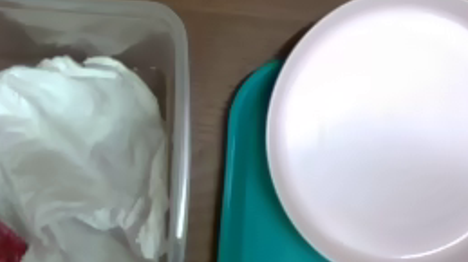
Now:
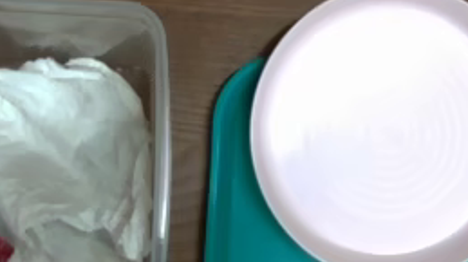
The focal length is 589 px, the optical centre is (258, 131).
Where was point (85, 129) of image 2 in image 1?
[101, 127]
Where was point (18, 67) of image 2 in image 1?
[36, 65]
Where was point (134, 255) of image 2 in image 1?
[150, 254]
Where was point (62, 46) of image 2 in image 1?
[80, 44]
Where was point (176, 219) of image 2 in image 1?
[193, 218]
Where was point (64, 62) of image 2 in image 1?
[81, 60]
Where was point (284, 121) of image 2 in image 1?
[299, 124]
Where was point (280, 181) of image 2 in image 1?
[295, 183]
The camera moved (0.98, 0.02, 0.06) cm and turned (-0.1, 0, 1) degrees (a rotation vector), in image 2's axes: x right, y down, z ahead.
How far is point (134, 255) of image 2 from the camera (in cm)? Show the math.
In image 1: (150, 254)
Lens distortion: small
Without the rotation = (150, 254) rotated by (0.1, 0, -1) degrees = (152, 255)
Parallax in x = 152 - 134 = 18 px
Pixels from centre = 152 - 258 = -106 px
Depth = (focal length × move right - pixels from centre × move ahead) / parallax = (589 × 0.98 - (-106) × 0.06) / 18 = (577.22 - (-6.36)) / 18 = 583.58 / 18 = 32.4 cm
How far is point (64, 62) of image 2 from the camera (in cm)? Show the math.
In image 1: (81, 60)
Lens distortion: small
Without the rotation = (81, 60) rotated by (0.1, 0, -1) degrees = (80, 62)
Parallax in x = 80 - 64 = 16 px
Pixels from centre = 80 - 258 = -178 px
Depth = (focal length × move right - pixels from centre × move ahead) / parallax = (589 × 0.98 - (-178) × 0.06) / 16 = (577.22 - (-10.68)) / 16 = 587.9 / 16 = 36.7 cm
